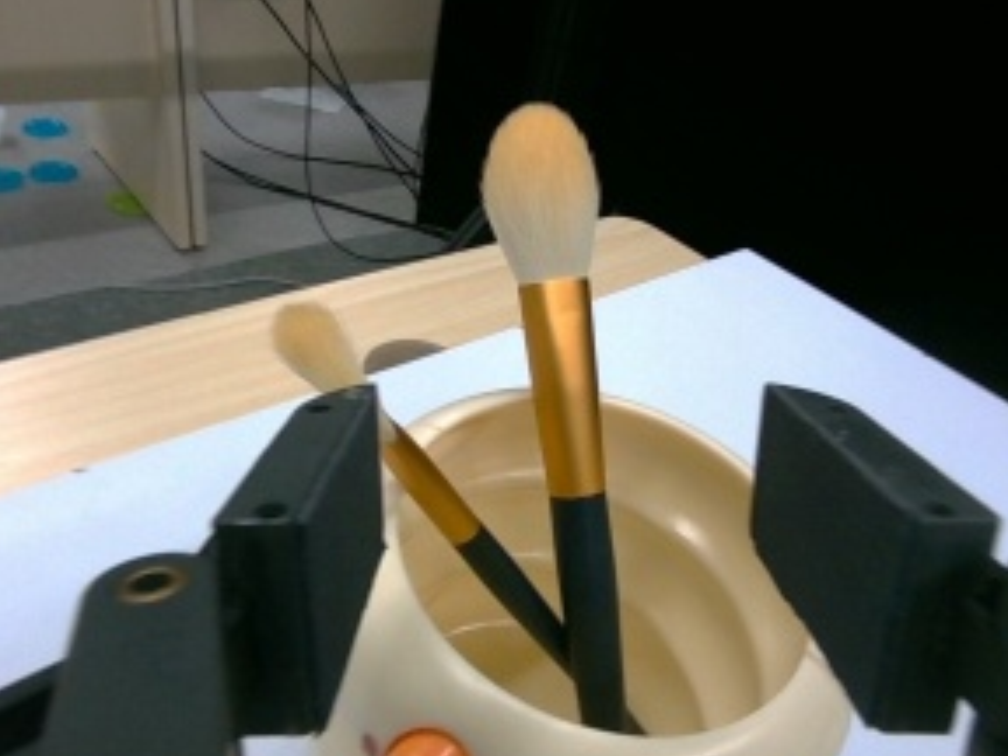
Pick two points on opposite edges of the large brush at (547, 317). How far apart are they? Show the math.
Actual span ≈ 10.8 cm
Endpoints: (536, 102), (564, 627)
Span in the image = √((564 − 536)² + (627 − 102)²) = 526 px
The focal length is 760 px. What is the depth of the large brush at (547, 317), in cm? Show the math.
Depth = focal length × actual span ÷ span in the image = 760 × 10.8 ÷ 526 = 15.6 cm
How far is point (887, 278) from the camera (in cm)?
84.6
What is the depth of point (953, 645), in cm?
7.3
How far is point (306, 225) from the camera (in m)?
1.721
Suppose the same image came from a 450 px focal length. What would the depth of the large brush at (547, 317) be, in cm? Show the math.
Depth = focal length × actual span ÷ span in the image = 450 × 10.8 ÷ 526 = 9.2 cm
